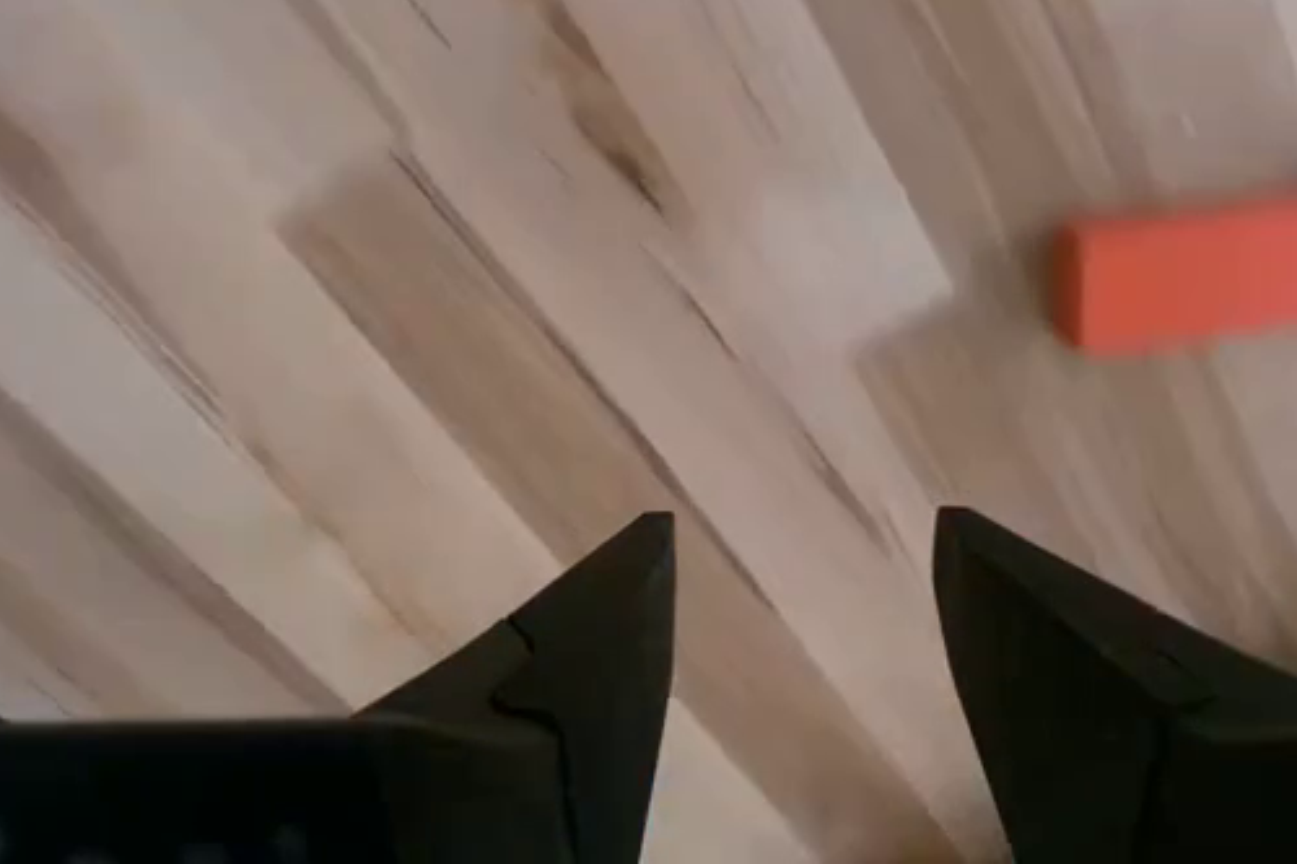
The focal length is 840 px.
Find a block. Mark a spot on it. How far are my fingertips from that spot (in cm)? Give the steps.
Where the fingertips would meet: at (818, 542), depth ≈ 10.9 cm
Block: at (1178, 278), depth ≈ 19.3 cm
Ahead = object depth − fingertip depth = 19.3 − 10.9 = 8.4 cm
Right of the fingertips ≈ 9.1 cm
Down from the fingertips ≈ -4.6 cm
Total distance = √(ahead² + right² + down²) = √(8.4² + 9.1² + (-4.6)²) = 13.2 cm
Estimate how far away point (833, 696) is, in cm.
26.3
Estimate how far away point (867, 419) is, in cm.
22.4
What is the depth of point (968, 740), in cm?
27.2
